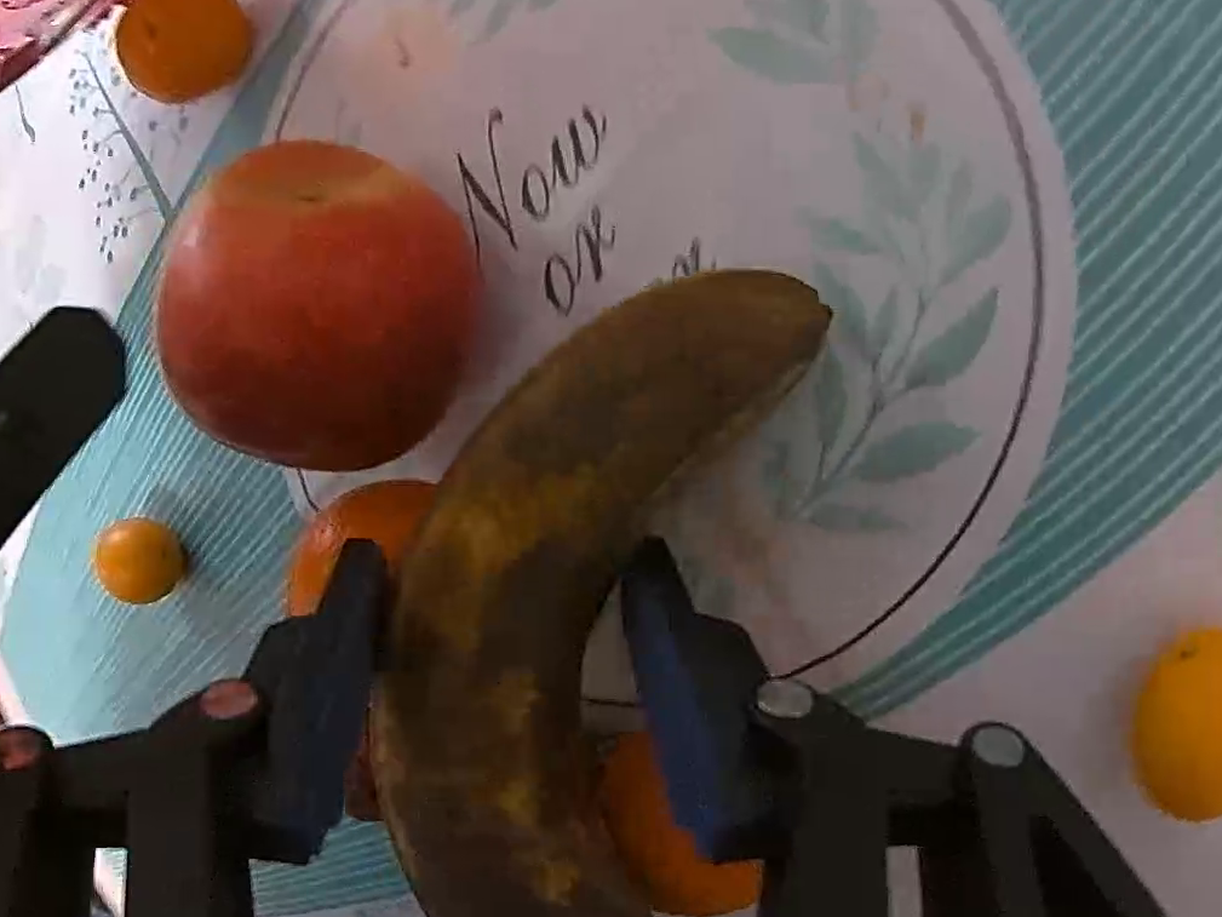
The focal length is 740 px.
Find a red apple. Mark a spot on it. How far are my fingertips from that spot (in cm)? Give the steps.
Where the fingertips would meet: pixel (509, 567), depth ≈ 12.9 cm
Red apple: pixel (321, 281), depth ≈ 12.1 cm
Ahead = object depth - fingertip depth = 12.1 - 12.9 = -0.8 cm
Right of the fingertips ≈ -3.1 cm
Down from the fingertips ≈ -5.0 cm
Total distance = sqrt(ahead^2 + right^2 + down^2) = sqrt((-0.8)^2 + (-3.1)^2 + (-5.0)^2) = 5.9 cm
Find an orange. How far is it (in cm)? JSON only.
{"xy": [678, 883], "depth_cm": 10.6}
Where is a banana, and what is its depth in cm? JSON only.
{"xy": [483, 757], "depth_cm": 10.1}
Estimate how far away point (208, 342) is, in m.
0.126
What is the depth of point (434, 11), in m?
0.166
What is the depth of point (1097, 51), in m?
0.090
